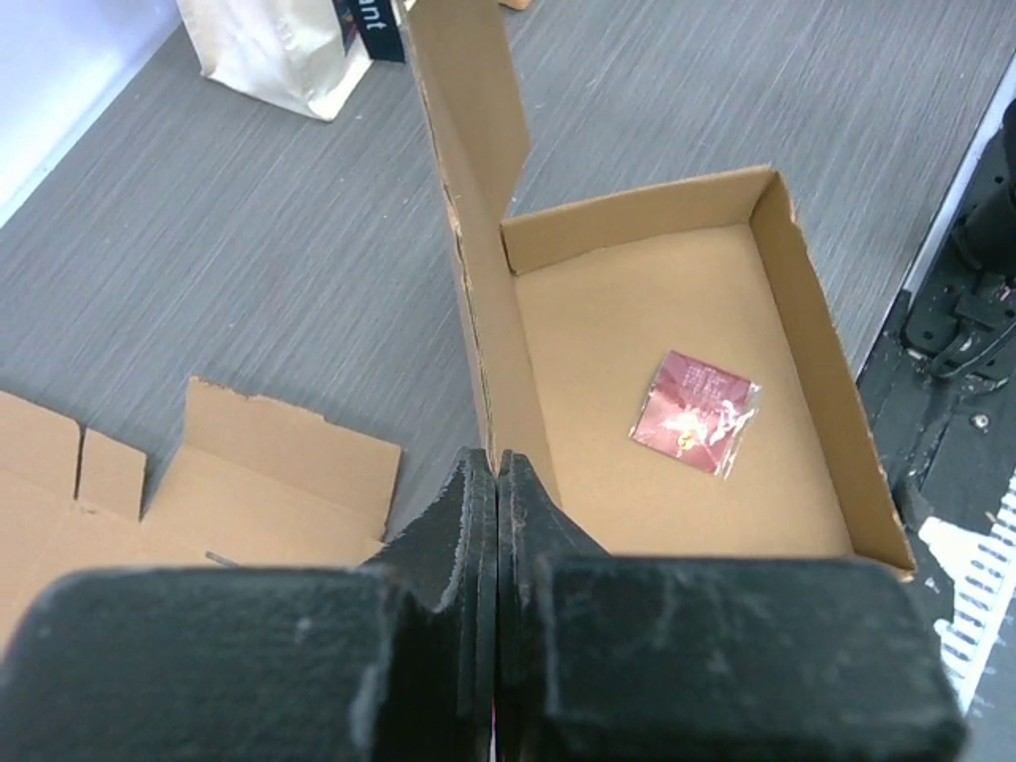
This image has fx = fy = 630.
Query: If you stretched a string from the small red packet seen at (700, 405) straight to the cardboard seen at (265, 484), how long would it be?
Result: about 31.4 cm
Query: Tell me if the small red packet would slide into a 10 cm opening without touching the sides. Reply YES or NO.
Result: YES
